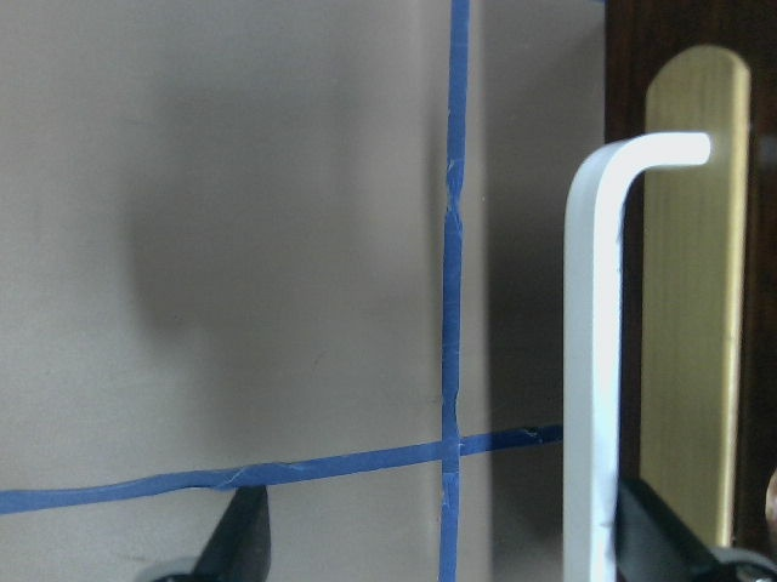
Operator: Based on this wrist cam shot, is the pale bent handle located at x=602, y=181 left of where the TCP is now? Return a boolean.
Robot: False
